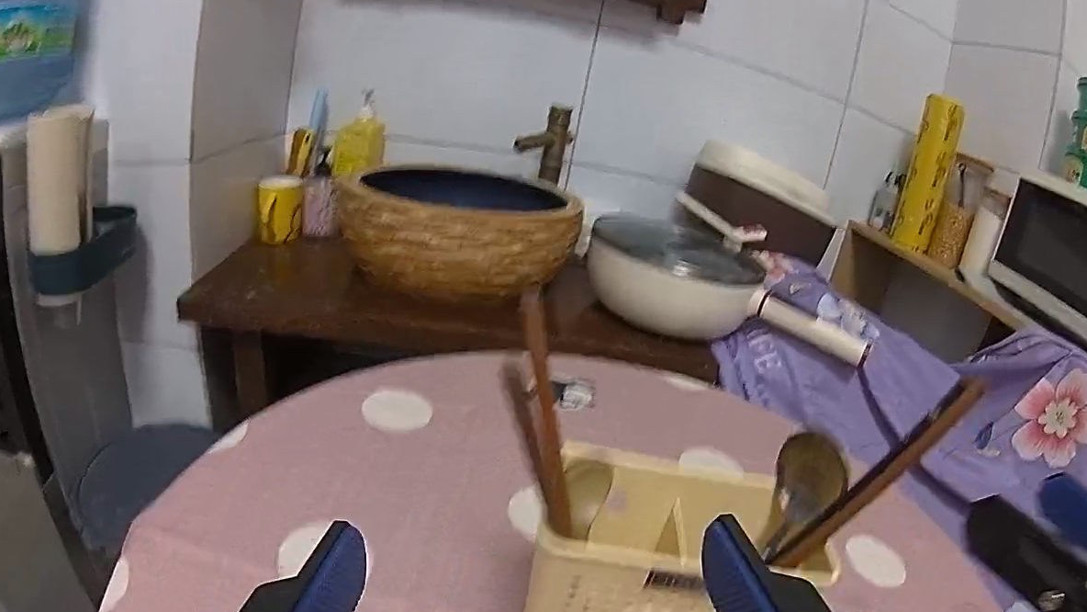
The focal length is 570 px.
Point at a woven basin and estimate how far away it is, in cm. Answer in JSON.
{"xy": [432, 232], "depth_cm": 71.5}
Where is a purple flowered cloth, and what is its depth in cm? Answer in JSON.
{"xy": [1019, 436], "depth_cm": 61.5}
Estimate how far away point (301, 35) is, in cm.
91.5
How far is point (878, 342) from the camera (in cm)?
79.1
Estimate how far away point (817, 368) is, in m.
0.78
